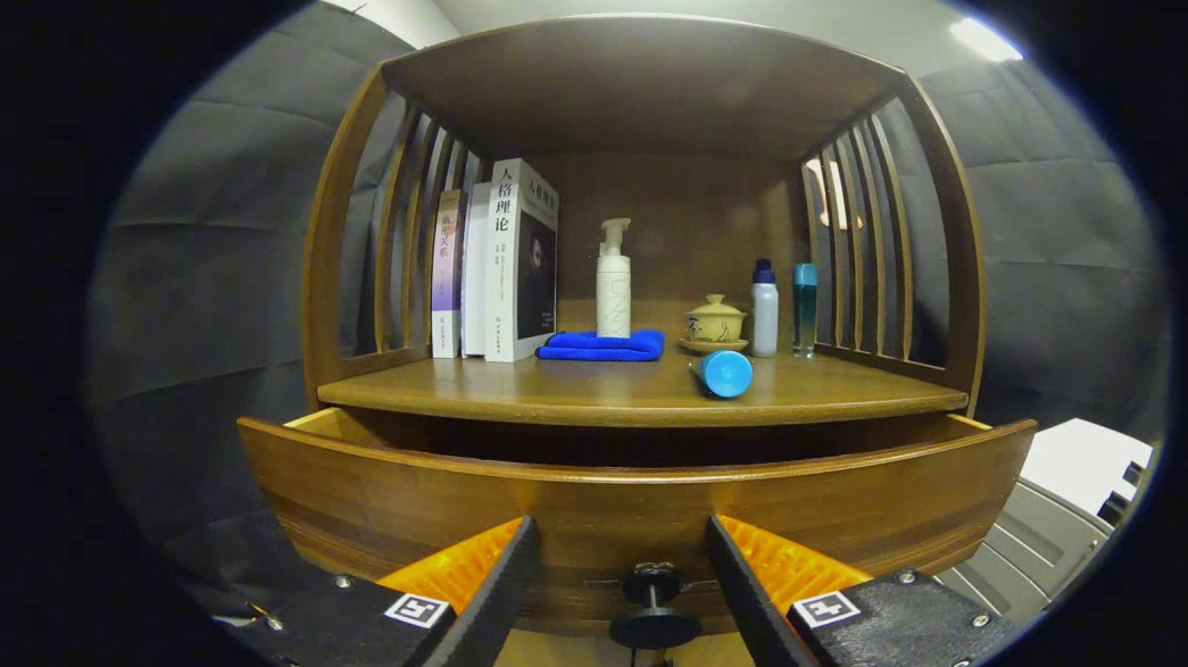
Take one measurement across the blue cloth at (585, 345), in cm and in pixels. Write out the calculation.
Actual size ~ 13.1 cm
Edge pixels: (543, 345), (663, 345)
Size in the image = 663 - 543 = 120 px
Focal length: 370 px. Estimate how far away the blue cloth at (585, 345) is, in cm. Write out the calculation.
Depth = focal length * actual size / size in the image = 370 * 13.1 / 120 = 40.4 cm
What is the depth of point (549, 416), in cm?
20.7
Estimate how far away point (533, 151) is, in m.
0.484
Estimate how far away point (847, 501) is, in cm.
13.3
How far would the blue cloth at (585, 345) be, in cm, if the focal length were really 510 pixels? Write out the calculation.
Depth = focal length * actual size / size in the image = 510 * 13.1 / 120 = 55.7 cm
